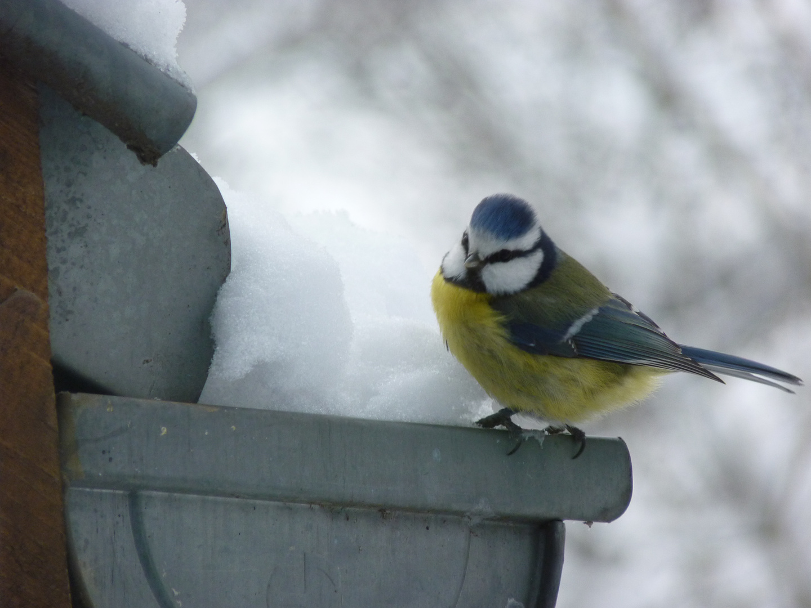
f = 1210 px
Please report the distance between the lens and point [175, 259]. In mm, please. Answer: 264 millimetres
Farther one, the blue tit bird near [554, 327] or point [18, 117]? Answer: the blue tit bird near [554, 327]
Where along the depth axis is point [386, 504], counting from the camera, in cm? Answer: 26.1 centimetres
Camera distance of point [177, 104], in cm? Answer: 24.2 centimetres
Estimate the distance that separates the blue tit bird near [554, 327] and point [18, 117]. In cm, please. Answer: 16.4 centimetres
